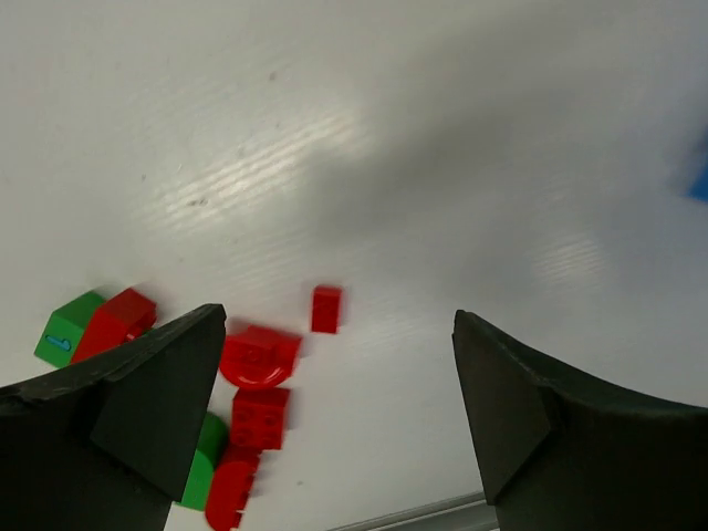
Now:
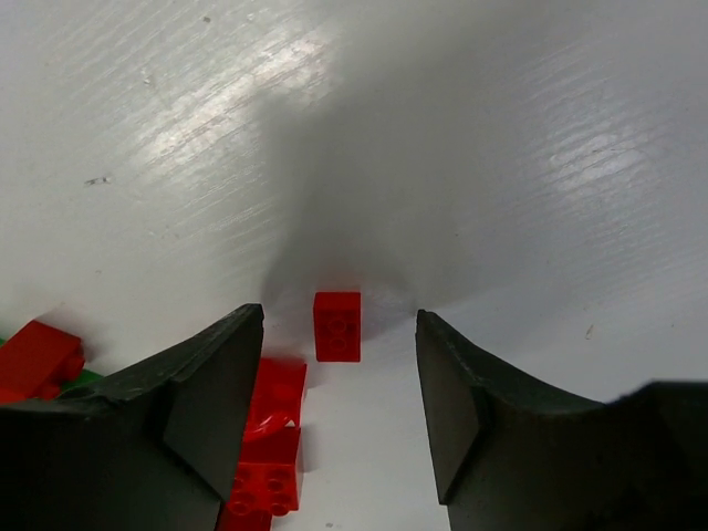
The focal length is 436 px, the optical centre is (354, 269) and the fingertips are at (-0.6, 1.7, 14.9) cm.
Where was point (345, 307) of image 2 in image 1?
[331, 297]
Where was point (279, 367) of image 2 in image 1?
[282, 335]
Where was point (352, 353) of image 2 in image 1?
[332, 328]
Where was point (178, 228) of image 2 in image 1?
[239, 236]
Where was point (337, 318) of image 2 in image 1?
[325, 304]
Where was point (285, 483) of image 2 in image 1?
[277, 422]
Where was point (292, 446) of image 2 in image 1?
[285, 395]
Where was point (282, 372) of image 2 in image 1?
[284, 338]
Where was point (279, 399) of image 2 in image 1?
[282, 358]
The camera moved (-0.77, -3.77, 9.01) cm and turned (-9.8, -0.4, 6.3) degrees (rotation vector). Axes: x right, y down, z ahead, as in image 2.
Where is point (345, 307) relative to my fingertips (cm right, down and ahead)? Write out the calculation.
In image 1: (331, 297)
Lens distortion: small
Corrected for the turn = (331, 297) rotated by (9.8, 0.4, -6.3) degrees = (333, 225)
Disparity in y = 225 - 307 = -82 px
Pixels from centre = 225 - 269 = -44 px
Depth = (focal length * move down - pixels from centre * move ahead) / disparity = (436 * (-3.77) - (-44) * 9.01) / (-82) = (-1643.72 - (-396.44)) / (-82) = -1247.28 / (-82) = 15.2 cm
Right of the camera = (x - centre x) * depth / focal length = (345 - 354) * 15.2 / 436 = -0.3 cm
Down from the camera = (y - centre y) * depth / focal length = (307 - 269) * 15.2 / 436 = 1.3 cm
From the fingertips = (right, down, depth) - fingertips = (-0.3, 1.3, 15.2) - (-0.6, 1.7, 14.9) = (0.3, -0.4, 0.3) cm
Between the fingers? yes
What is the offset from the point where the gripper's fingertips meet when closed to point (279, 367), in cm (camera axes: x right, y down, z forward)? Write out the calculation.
In image 1: (282, 335)
Lens distortion: small
Corrected for the turn = (282, 335) rotated by (9.8, 0.4, -6.3) degrees = (290, 267)
Disparity in y = 267 - 367 = -100 px
Pixels from centre = 267 - 269 = -2 px
Depth = (focal length * move down - pixels from centre * move ahead) / disparity = (436 * (-3.77) - (-2) * 9.01) / (-100) = (-1643.72 - (-18.02)) / (-100) = -1625.7 / (-100) = 16.3 cm
Right of the camera = (x - centre x) * depth / focal length = (279 - 354) * 16.3 / 436 = -2.8 cm
Down from the camera = (y - centre y) * depth / focal length = (367 - 269) * 16.3 / 436 = 3.7 cm
From the fingertips = (right, down, depth) - fingertips = (-2.8, 3.7, 16.3) - (-0.6, 1.7, 14.9) = (-2.2, 2.0, 1.4) cm
Between the fingers? no
